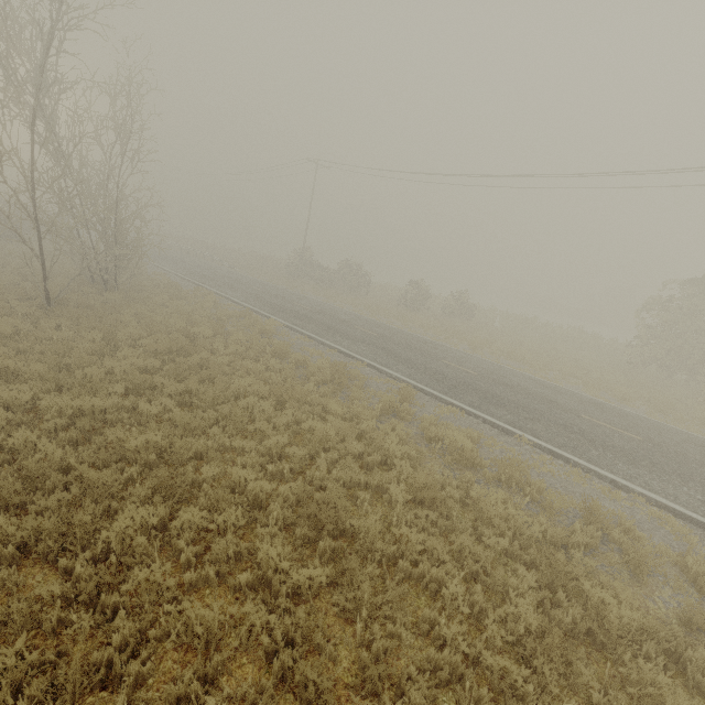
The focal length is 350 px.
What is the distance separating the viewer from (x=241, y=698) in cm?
379

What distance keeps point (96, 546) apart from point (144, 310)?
12.9 m

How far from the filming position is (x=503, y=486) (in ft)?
25.7

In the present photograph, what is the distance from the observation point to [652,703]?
13.7 feet

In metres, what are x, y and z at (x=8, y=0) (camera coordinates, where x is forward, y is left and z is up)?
(11.32, 11.05, 11.30)

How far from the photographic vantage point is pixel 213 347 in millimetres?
13305

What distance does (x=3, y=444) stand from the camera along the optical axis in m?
6.49

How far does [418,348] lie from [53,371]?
46.0 ft

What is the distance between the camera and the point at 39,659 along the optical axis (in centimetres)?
363

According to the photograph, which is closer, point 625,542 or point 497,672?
point 497,672

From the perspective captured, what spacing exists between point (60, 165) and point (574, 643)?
23324 millimetres

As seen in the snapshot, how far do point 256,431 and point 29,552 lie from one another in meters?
4.50

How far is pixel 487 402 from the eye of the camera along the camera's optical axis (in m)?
12.4

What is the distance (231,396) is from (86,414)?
3269 mm

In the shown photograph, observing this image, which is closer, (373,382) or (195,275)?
(373,382)

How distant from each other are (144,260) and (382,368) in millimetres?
28208

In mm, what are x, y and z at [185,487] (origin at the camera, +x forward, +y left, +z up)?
(5996, 2839, -2295)

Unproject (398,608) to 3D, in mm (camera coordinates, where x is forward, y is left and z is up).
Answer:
(4812, -624, -3497)

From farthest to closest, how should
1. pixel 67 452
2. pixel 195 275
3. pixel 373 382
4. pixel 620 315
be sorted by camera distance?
pixel 620 315, pixel 195 275, pixel 373 382, pixel 67 452

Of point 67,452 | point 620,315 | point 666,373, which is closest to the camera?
point 67,452

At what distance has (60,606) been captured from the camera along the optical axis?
4336mm

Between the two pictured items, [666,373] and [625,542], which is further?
[666,373]

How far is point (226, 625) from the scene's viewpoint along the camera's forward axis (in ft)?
13.4
